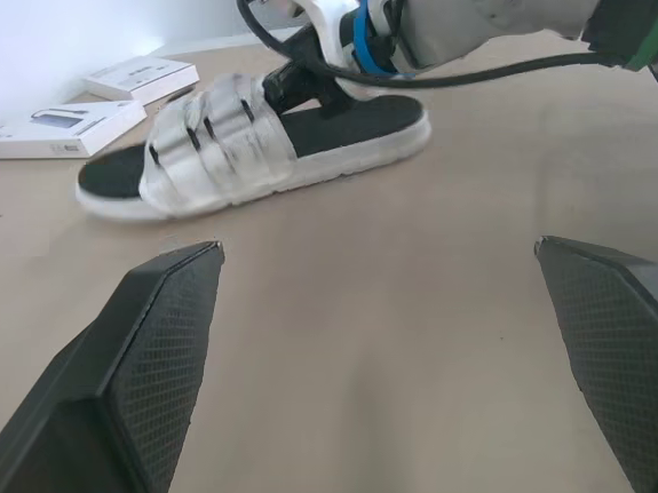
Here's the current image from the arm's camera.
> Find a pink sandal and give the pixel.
Not found.
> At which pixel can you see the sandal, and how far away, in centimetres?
(223, 148), 29 cm
